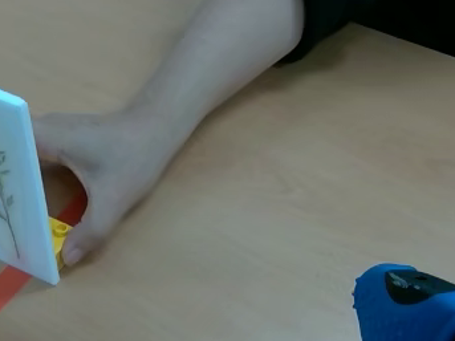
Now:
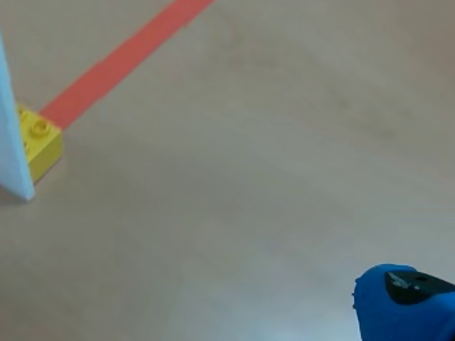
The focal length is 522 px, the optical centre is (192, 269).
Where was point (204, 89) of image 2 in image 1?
[181, 188]
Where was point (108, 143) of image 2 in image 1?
[111, 236]
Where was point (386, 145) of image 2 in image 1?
[326, 215]
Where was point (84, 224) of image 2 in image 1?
[99, 299]
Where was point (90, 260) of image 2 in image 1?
[107, 325]
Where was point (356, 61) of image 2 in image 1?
[296, 154]
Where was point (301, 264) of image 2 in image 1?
[270, 312]
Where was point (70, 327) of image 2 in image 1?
out of view
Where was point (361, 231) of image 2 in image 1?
[313, 282]
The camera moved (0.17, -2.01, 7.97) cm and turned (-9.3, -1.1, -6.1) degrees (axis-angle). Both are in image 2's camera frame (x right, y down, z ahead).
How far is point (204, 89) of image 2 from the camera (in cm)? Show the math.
In image 1: (181, 188)
Lens distortion: small
Corrected for the turn = (181, 188) rotated by (9.3, 1.1, 6.1) degrees = (204, 98)
Shift in y = 98 - 89 = 9 px, too small to triangulate
Depth ~ 31.9 cm
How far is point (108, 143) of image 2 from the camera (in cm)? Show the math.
In image 1: (111, 236)
Lens distortion: small
Corrected for the turn = (111, 236) rotated by (9.3, 1.1, 6.1) degrees = (128, 141)
Shift in x = 128 - 108 = 20 px
Pixels from centre = 128 - 192 = -64 px
Depth = (focal length * move right - pixels from centre * move ahead) / shift = (522 * 0.17 - (-64) * 7.97) / 20 = (88.74 - (-510.08)) / 20 = 598.82 / 20 = 29.9 cm
